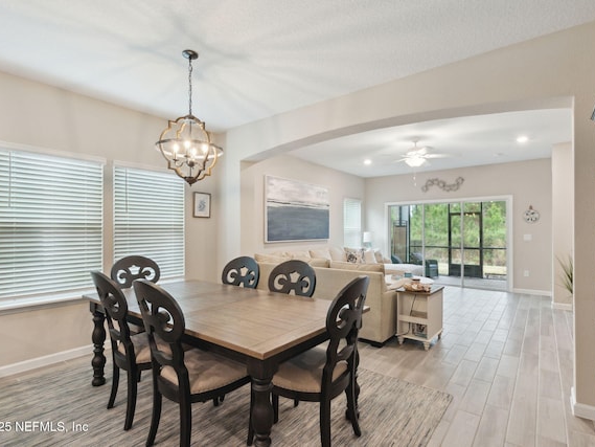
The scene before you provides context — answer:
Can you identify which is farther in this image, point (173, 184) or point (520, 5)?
point (173, 184)

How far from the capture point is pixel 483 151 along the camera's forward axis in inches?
219

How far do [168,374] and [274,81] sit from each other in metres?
2.64

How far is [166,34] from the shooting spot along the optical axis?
2323 mm

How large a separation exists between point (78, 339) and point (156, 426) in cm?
212

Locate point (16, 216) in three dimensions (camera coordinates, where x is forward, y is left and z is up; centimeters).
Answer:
(302, 266, 7)

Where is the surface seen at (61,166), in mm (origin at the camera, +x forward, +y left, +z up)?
(3287, 2443, 585)

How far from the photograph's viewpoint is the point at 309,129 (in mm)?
3619

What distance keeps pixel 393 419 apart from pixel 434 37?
9.24 ft

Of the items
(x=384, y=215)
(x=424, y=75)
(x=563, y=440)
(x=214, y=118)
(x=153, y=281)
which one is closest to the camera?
(x=563, y=440)

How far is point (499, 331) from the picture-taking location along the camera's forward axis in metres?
3.99

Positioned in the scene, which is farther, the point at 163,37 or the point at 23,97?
the point at 23,97

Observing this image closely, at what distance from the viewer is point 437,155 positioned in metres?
5.62

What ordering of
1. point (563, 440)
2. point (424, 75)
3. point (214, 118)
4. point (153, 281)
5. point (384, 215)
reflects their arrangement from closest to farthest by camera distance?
point (563, 440) → point (424, 75) → point (153, 281) → point (214, 118) → point (384, 215)

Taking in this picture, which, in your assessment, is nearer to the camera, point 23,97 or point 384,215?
point 23,97

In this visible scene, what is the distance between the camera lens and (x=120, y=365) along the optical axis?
223 cm

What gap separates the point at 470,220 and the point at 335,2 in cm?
640

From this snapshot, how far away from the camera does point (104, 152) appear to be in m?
3.59

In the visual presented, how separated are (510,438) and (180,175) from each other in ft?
10.1

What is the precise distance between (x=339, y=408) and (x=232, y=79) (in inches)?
119

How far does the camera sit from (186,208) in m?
4.40

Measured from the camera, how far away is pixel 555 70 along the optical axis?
2.21m

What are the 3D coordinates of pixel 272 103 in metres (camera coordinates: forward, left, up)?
(3.59, 0.28, 1.39)
